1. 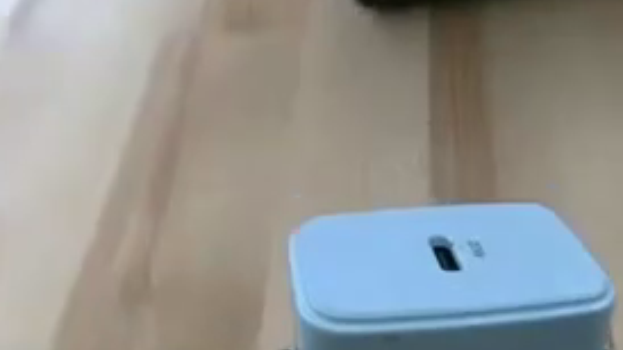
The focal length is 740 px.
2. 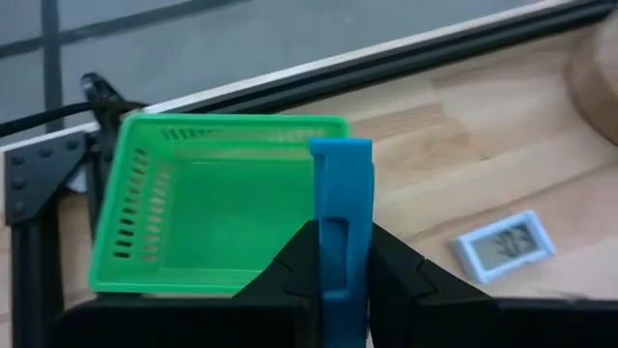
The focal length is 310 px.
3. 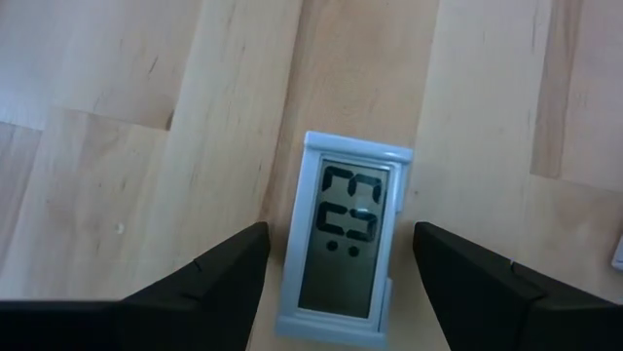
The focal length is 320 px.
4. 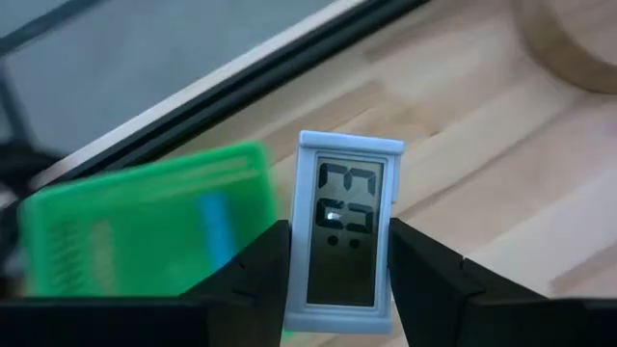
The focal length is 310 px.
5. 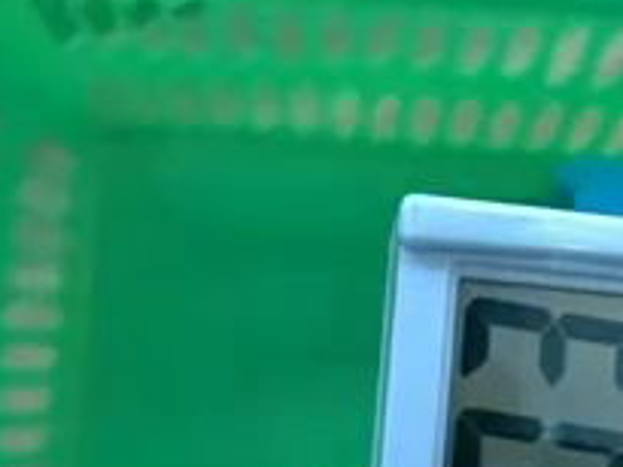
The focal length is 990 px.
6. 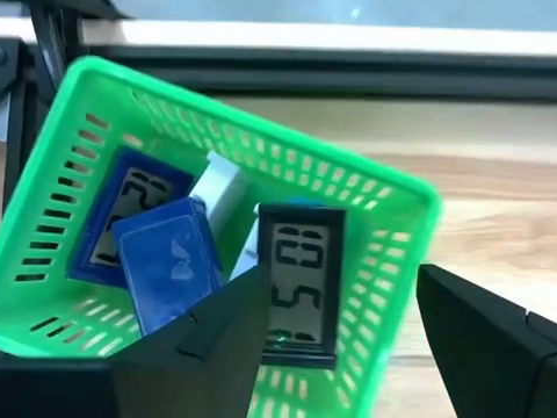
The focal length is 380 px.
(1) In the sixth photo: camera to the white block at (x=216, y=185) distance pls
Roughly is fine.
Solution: About 16 cm
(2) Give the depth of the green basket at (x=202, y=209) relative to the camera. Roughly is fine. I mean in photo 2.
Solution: About 25 cm
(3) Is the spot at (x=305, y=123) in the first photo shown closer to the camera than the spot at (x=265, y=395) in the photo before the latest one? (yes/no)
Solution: No
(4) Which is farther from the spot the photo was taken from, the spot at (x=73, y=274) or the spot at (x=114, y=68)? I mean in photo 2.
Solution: The spot at (x=114, y=68)
